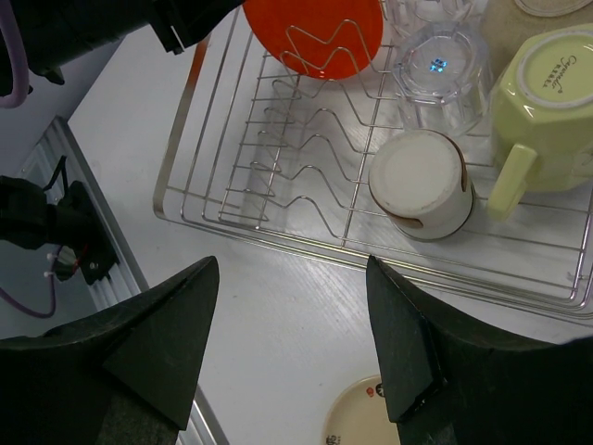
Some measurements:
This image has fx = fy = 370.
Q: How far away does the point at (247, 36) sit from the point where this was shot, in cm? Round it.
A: It's about 52cm away.
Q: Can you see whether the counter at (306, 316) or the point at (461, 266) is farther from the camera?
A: That would be the counter at (306, 316).
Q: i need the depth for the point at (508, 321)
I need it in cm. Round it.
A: It's about 31cm away.
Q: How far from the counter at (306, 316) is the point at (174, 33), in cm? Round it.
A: They're about 31cm apart.
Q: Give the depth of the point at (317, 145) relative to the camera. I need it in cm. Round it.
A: The point at (317, 145) sits about 43cm away.
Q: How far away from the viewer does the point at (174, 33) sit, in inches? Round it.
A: The camera is 13in from the point at (174, 33).
